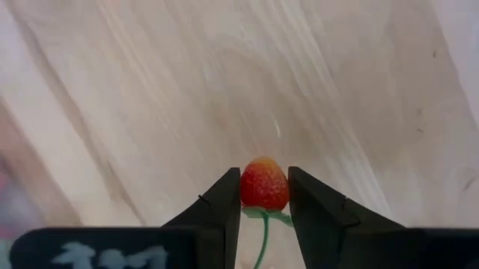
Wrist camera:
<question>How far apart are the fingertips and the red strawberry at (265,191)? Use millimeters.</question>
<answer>The fingertips are 12 millimeters from the red strawberry at (265,191).</answer>
